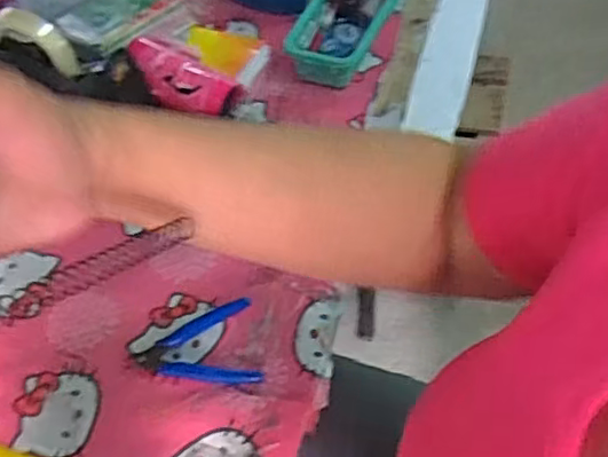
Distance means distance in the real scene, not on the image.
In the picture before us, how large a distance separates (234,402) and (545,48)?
1.588 m

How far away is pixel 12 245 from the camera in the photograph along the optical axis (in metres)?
0.333

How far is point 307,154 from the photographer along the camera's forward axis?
1.264 feet

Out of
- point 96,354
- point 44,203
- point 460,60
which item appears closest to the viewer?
point 44,203

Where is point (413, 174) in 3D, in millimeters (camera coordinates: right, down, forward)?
(59, -29, 391)

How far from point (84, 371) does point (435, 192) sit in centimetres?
38.3

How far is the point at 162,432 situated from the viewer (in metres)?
0.577

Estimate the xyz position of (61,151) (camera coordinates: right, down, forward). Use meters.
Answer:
(-0.110, -0.034, 0.318)

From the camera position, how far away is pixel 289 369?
60.7 centimetres

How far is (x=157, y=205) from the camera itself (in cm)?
36.2

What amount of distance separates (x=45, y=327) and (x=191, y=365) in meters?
0.153

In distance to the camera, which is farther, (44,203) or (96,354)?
(96,354)

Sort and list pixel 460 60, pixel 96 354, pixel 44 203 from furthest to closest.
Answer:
pixel 460 60, pixel 96 354, pixel 44 203

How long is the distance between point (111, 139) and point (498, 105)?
1.466 m

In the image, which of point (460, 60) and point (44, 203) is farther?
point (460, 60)

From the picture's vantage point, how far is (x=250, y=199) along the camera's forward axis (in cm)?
37.3

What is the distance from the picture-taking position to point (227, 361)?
0.618 m

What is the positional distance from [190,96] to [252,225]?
1.448 ft

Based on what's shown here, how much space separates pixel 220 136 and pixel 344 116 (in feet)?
1.470

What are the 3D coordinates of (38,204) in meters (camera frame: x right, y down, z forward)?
(-0.127, -0.011, 0.333)

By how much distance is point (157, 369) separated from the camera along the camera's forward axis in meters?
0.609

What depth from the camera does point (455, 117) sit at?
129.1cm
